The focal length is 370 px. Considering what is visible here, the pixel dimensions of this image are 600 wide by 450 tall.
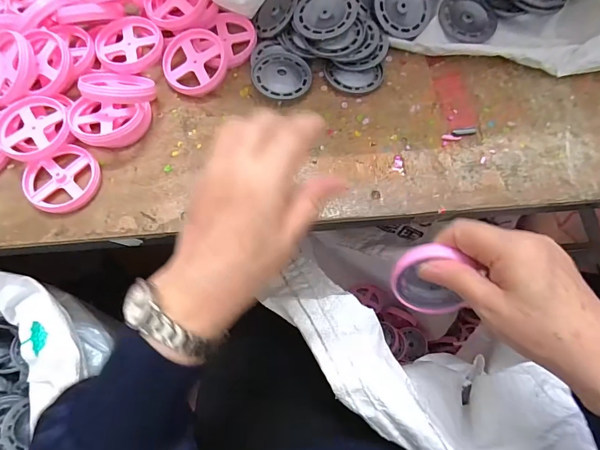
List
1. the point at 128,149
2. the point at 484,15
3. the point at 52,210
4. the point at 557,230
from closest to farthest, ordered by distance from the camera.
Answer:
the point at 52,210 < the point at 128,149 < the point at 484,15 < the point at 557,230

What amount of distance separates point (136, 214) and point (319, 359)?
210 millimetres

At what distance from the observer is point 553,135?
0.353m

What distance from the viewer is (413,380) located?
357mm

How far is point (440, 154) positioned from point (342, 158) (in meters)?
0.088

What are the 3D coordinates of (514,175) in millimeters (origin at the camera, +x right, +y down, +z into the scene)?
(187, -42, 335)

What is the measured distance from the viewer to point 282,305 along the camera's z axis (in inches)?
15.24

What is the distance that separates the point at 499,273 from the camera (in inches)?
9.64

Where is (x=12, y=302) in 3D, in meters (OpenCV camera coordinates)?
(-0.279, 0.075, 0.342)

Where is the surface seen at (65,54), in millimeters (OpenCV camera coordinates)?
(-219, -159, 344)

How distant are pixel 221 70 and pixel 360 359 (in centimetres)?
30.2

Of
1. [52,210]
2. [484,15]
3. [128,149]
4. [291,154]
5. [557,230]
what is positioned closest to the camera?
[291,154]

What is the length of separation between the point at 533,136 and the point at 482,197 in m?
0.086

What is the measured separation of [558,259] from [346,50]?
253 mm

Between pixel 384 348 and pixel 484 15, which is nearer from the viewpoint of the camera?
pixel 384 348

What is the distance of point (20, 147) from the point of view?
0.332 metres

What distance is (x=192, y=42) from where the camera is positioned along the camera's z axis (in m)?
0.382

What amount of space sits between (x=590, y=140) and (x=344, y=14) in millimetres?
251

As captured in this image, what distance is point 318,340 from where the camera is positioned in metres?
0.352

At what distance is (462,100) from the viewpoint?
37.0 cm

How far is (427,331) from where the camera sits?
71.5 cm

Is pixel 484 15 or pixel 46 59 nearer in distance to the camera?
pixel 46 59

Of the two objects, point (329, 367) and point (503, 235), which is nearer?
point (503, 235)
